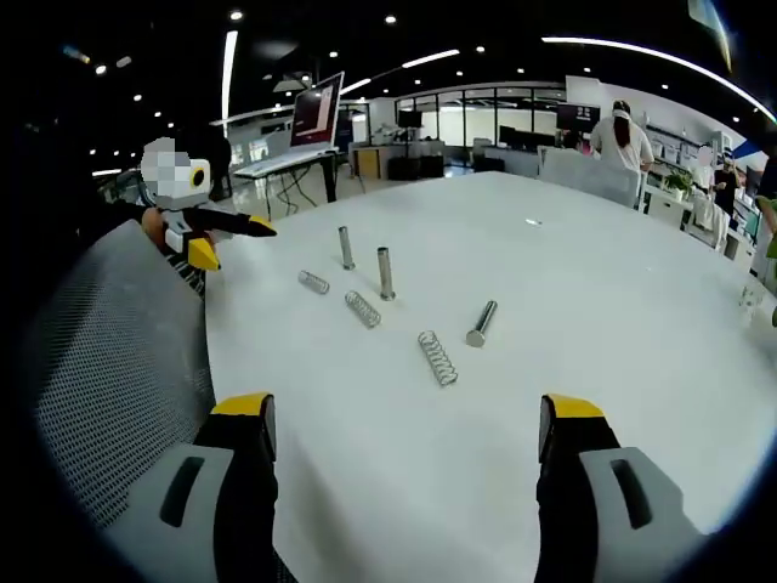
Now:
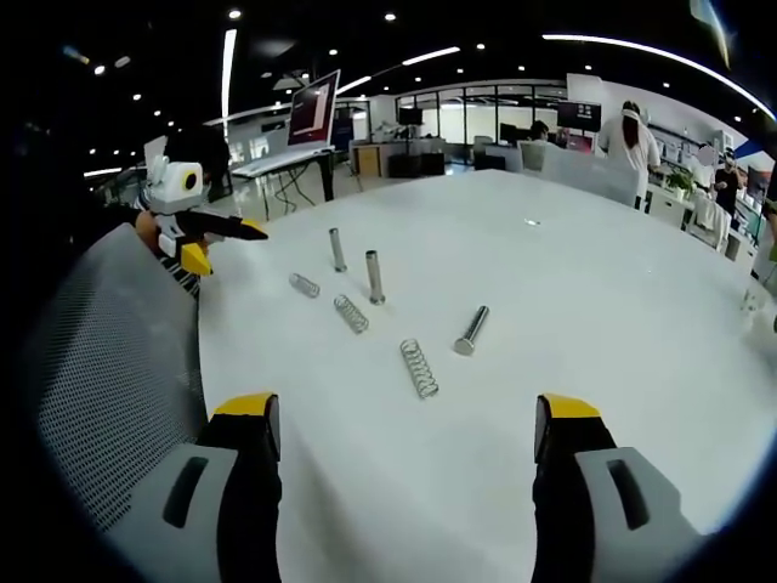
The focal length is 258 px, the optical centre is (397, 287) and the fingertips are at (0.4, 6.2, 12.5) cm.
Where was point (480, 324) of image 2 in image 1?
[489, 318]
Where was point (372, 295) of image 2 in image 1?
[382, 292]
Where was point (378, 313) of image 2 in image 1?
[389, 309]
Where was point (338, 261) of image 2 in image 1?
[346, 259]
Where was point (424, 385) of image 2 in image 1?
[444, 374]
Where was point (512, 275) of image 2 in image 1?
[517, 272]
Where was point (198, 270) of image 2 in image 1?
[206, 265]
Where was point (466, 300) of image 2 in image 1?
[474, 296]
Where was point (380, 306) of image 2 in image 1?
[391, 302]
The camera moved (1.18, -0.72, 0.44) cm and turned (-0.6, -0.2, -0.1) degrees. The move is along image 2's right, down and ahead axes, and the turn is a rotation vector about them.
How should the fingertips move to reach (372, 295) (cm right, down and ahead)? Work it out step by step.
In image 1: (382, 292)
Lens distortion: small
Corrected for the turn = (382, 292) rotated by (0.6, 0.2, 0.1) degrees = (383, 289)
Disparity in x = 383 - 372 = 11 px
Pixels from centre = 383 - 397 = -14 px
Depth = (focal length × move right - pixels from centre × move ahead) / disparity = (258 × 1.18 - (-14) × 0.44) / 11 = (304.44 - (-6.16)) / 11 = 310.6 / 11 = 28.2 cm
Right of the camera = (x - centre x) × depth / focal length = (372 - 397) × 28.2 / 258 = -2.7 cm
Down from the camera = (y - centre y) × depth / focal length = (295 - 287) × 28.2 / 258 = 0.9 cm
Offset = (right, down, depth) - fingertips = (-2.7, 0.9, 28.2) - (0.4, 6.2, 12.5) = (-3.1, -5.3, 15.7) cm
Between the fingers? no
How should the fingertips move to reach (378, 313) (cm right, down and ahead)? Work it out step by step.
In image 1: (389, 309)
Lens distortion: small
Corrected for the turn = (389, 309) rotated by (0.6, 0.2, 0.1) degrees = (390, 306)
Disparity in x = 390 - 378 = 12 px
Pixels from centre = 390 - 397 = -7 px
Depth = (focal length × move right - pixels from centre × move ahead) / disparity = (258 × 1.18 - (-7) × 0.44) / 12 = (304.44 - (-3.08)) / 12 = 307.52 / 12 = 25.6 cm
Right of the camera = (x - centre x) × depth / focal length = (378 - 397) × 25.6 / 258 = -1.9 cm
Down from the camera = (y - centre y) × depth / focal length = (313 - 287) × 25.6 / 258 = 2.6 cm
Offset = (right, down, depth) - fingertips = (-1.9, 2.6, 25.6) - (0.4, 6.2, 12.5) = (-2.3, -3.6, 13.1) cm
Between the fingers? no
